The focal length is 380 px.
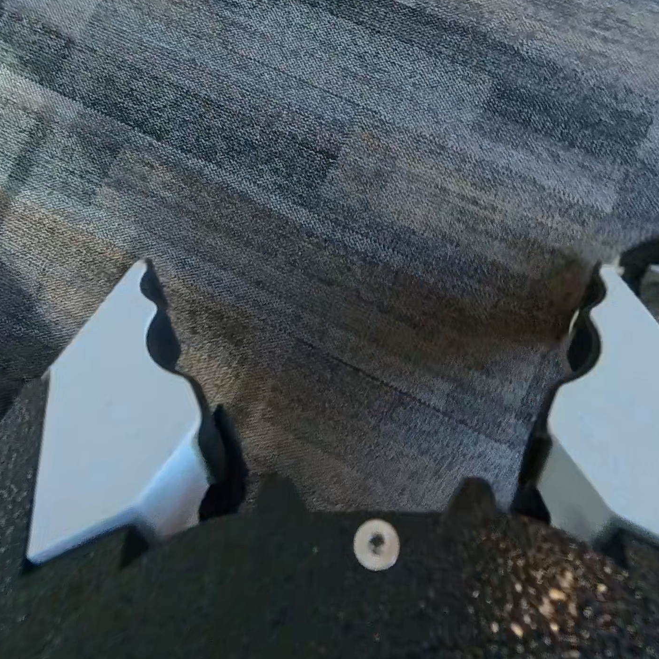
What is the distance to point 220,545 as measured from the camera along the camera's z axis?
5.6 cm

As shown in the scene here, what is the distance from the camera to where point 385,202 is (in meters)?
0.759

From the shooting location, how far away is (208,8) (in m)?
0.812

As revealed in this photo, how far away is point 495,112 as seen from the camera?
705 mm

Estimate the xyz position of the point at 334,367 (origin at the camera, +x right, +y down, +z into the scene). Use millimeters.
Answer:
(20, 67, 796)

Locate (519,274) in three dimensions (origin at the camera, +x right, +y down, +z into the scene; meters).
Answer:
(0.388, -0.116, 0.716)

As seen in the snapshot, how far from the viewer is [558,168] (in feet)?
2.256

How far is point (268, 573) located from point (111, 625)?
17 mm

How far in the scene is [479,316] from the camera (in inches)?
28.95

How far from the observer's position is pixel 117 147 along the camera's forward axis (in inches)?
34.04

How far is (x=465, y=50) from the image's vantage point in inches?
27.93

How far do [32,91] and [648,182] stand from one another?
53.65 inches

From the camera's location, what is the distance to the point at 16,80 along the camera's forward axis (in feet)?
2.963

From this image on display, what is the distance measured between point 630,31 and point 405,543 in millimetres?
1068

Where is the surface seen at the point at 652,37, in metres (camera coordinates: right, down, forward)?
(0.667, -0.601, 0.633)
